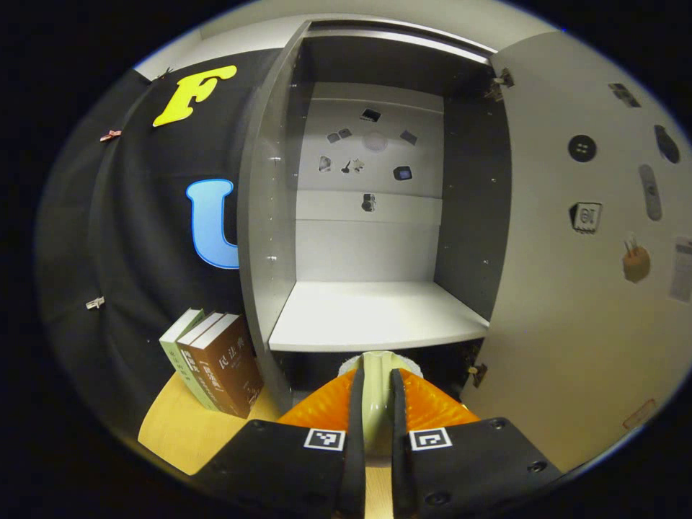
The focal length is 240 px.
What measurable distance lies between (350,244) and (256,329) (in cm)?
34.2

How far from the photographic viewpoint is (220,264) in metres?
0.659

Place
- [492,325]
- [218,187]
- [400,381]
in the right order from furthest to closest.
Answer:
[218,187] > [492,325] > [400,381]

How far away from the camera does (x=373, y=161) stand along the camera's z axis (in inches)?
20.15

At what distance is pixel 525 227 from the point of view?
242mm

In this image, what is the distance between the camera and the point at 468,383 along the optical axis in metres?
0.332

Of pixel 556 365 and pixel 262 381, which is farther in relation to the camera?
pixel 262 381

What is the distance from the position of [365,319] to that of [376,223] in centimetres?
28.2

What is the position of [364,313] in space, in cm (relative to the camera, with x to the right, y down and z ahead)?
(3.0, 10.5, 38.7)

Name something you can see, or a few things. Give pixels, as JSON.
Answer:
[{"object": "wooden table", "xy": [182, 432]}, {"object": "cabinet door", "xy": [586, 324]}]

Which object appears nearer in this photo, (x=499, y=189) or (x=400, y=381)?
(x=400, y=381)

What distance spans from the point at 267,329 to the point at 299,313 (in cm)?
8.8

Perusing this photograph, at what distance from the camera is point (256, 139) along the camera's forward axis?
21.7 centimetres

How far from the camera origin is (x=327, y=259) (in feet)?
1.833

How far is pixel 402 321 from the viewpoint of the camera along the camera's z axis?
354mm

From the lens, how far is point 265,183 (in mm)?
279

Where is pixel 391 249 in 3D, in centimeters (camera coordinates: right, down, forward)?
(11.3, -2.8, 56.2)

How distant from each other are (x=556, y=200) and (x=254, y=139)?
1.196ft
